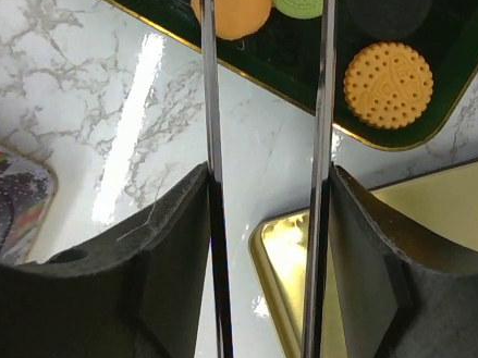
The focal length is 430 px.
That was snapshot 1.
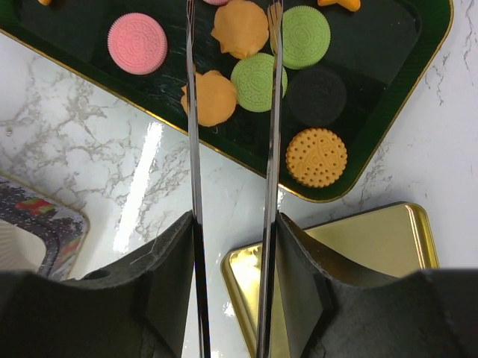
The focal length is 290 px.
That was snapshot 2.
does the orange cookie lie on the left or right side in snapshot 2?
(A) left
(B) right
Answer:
(B)
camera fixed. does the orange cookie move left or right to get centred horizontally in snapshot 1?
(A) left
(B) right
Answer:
(A)
